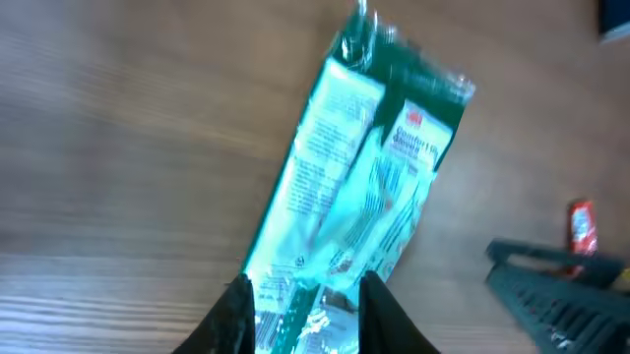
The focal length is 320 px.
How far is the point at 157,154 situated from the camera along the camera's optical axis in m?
0.217

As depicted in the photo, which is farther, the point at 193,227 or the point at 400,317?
the point at 193,227

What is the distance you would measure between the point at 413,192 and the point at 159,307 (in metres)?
0.206

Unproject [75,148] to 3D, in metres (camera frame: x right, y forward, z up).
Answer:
(-0.152, 0.201, 0.018)

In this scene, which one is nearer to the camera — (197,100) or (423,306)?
(197,100)

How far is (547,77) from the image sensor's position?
1.057ft

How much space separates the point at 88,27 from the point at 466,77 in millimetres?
293

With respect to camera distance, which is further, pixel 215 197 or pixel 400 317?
pixel 215 197

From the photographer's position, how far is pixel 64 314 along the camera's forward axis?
0.212 m

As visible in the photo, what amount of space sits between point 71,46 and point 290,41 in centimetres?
13.9

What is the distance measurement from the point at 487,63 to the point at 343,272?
0.766 feet

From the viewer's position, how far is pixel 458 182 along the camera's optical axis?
0.304 metres

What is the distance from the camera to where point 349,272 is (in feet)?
0.771

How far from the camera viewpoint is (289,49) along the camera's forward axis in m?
0.235

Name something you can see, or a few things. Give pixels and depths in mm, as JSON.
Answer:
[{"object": "pack", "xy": [355, 168], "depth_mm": 240}]

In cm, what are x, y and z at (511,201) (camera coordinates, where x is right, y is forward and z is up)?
(20.4, 33.0, -2.4)

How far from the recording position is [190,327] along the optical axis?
0.791ft

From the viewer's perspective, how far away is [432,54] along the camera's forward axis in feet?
0.903
